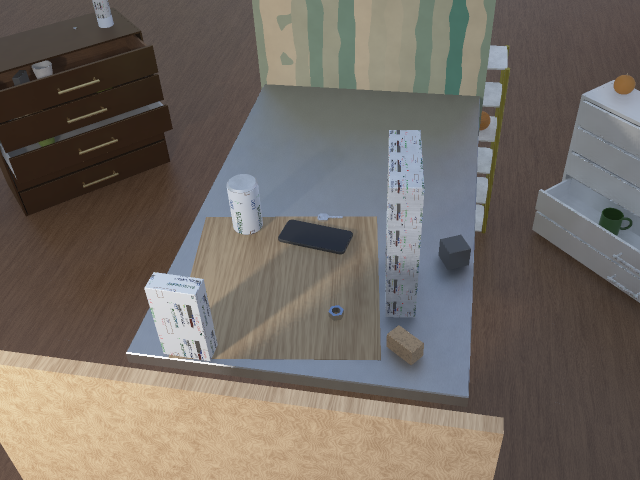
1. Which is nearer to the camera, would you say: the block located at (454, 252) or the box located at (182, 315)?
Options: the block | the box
the box
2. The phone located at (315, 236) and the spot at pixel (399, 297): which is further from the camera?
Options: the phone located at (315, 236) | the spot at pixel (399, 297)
the phone located at (315, 236)
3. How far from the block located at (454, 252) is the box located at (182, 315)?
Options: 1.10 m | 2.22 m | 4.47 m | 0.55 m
0.55 m
